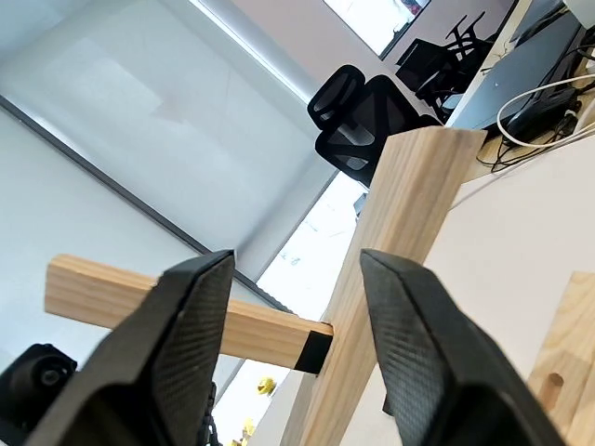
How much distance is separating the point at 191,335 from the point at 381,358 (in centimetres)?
5.6

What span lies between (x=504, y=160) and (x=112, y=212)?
5.073 ft

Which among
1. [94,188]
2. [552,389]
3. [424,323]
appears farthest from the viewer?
[94,188]

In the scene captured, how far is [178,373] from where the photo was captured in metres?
0.063

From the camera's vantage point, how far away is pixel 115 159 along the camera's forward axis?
4.702ft

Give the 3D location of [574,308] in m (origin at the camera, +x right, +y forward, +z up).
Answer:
(0.220, 0.222, -0.054)

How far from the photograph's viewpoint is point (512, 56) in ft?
2.222

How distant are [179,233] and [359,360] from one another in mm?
1484

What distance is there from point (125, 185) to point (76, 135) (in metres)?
0.326

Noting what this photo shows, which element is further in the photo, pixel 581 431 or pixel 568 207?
pixel 568 207

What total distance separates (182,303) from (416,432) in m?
0.061

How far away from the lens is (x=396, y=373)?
76 mm

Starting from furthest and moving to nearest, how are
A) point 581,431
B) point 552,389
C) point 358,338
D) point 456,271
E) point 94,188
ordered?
point 94,188
point 456,271
point 552,389
point 581,431
point 358,338

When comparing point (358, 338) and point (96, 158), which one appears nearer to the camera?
point (358, 338)

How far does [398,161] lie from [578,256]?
0.270m

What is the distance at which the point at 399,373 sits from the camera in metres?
0.073

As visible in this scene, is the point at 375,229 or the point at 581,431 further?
the point at 581,431

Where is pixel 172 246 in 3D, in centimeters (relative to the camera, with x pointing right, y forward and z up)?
(-63.9, 144.8, -3.6)

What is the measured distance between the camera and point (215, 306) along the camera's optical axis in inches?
3.38

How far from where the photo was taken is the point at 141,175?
1.462 metres

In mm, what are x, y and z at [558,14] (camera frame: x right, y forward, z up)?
(619, 644, 535)

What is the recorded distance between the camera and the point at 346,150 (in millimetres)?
1465

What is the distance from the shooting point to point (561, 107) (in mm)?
403
